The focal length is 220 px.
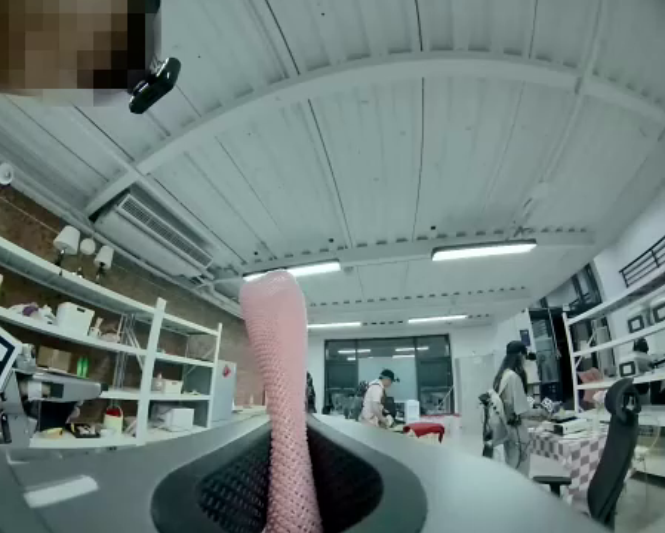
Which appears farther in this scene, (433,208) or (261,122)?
(433,208)

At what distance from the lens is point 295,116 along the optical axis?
1.430 meters

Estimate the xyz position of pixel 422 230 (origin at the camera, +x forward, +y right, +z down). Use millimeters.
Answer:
(2562, 1033, -426)

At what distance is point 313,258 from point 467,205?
1870 mm

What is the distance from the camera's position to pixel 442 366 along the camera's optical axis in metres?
5.056

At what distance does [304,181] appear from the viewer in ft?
6.378

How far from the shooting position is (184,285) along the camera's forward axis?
9.184 feet

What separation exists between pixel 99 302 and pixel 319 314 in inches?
153.76

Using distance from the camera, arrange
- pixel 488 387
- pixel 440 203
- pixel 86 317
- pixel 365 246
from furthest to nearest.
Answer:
pixel 488 387 > pixel 365 246 > pixel 440 203 > pixel 86 317

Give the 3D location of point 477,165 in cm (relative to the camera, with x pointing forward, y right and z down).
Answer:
(177.3, 125.0, -88.8)

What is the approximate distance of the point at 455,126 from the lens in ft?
4.916

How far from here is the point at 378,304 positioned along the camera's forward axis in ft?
14.513

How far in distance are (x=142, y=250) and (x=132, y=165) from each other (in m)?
1.126

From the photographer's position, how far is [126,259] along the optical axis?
208.7 cm

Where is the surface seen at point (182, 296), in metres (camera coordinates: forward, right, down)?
(2.916, -2.259, 0.410)

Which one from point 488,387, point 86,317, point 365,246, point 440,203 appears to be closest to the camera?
point 86,317

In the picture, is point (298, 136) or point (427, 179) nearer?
point (298, 136)

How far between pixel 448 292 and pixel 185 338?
4628 millimetres

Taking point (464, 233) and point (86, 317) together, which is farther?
point (464, 233)

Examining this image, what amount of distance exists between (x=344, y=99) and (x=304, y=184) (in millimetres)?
793

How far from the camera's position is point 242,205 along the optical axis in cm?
211.5

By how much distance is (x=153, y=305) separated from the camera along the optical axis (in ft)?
7.762

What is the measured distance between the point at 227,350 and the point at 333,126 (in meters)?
3.900
